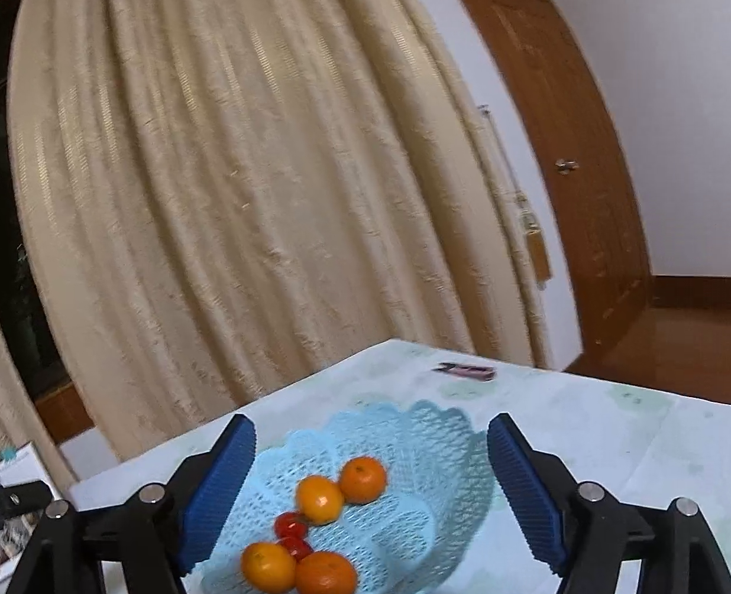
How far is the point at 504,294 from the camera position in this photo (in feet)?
3.106

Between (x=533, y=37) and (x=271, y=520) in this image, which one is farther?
(x=533, y=37)

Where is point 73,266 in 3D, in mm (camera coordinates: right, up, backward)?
(-619, 80, -588)

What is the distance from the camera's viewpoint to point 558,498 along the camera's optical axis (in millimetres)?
65

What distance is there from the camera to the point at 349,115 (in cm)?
83.3

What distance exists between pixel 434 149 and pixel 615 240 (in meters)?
1.335

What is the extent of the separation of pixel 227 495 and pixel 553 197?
1550mm

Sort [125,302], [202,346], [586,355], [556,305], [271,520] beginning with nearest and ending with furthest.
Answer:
[271,520] → [125,302] → [202,346] → [556,305] → [586,355]

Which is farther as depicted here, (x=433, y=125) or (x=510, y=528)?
(x=433, y=125)

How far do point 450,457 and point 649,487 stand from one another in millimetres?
149

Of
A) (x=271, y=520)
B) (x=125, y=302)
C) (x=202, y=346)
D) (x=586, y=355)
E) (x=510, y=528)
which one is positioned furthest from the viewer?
(x=586, y=355)

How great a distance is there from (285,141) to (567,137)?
1340mm

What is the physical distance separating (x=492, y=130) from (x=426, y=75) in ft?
1.369

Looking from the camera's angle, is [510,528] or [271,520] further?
[271,520]

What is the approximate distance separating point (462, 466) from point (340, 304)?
2.202 feet

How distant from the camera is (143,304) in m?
0.584

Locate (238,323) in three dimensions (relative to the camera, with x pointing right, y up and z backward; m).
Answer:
(-0.280, -0.055, -0.770)

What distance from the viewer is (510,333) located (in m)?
0.958

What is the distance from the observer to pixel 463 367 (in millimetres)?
438

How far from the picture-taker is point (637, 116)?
152.9 centimetres

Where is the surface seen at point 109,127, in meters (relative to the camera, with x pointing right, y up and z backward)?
(-0.578, 0.400, -0.610)

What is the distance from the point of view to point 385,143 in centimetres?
83.9

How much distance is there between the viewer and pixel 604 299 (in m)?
1.508
